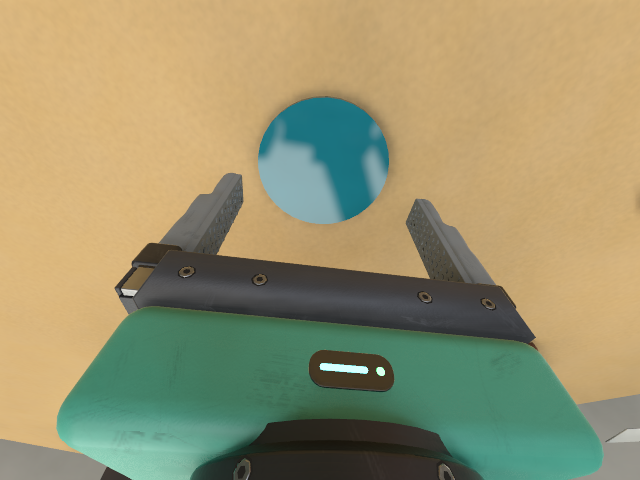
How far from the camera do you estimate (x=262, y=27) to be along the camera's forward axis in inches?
5.61

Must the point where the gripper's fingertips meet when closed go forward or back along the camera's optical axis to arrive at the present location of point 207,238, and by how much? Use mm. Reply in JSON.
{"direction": "back", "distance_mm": 55}

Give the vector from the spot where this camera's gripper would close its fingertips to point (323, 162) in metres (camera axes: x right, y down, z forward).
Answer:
(-0.003, -0.032, 0.024)

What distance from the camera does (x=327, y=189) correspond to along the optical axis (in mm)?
201

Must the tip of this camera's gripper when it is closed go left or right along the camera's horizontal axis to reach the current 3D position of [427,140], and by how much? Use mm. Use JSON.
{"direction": "right", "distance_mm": 73}

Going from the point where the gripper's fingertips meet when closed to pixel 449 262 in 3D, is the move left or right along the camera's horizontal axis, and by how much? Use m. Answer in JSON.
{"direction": "right", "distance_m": 0.054}

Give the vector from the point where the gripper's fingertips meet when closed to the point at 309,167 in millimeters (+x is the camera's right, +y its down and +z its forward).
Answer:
(-14, -29, 27)

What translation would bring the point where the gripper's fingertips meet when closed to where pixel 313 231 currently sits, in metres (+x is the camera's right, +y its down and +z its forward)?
(-0.012, 0.018, 0.072)

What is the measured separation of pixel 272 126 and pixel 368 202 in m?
0.10

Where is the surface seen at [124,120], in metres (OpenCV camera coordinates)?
(-0.138, -0.085, 0.175)

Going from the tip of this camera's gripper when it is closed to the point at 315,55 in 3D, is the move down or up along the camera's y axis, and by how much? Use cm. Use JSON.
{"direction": "up", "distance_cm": 8.6}

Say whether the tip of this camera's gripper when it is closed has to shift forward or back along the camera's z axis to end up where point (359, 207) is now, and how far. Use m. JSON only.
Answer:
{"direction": "forward", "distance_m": 0.049}

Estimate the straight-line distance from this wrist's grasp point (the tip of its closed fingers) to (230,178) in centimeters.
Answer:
6.1

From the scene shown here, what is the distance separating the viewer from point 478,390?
2.19 inches

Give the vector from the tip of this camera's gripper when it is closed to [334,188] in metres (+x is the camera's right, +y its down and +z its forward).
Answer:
(0.006, -0.015, 0.038)

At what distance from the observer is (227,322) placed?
6.0 cm

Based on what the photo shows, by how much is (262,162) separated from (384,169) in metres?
0.09

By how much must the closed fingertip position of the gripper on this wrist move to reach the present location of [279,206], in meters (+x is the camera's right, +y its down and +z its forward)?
(-0.040, -0.002, 0.049)

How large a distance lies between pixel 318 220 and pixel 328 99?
0.10m

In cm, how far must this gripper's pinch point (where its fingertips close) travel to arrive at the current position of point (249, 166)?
7.6
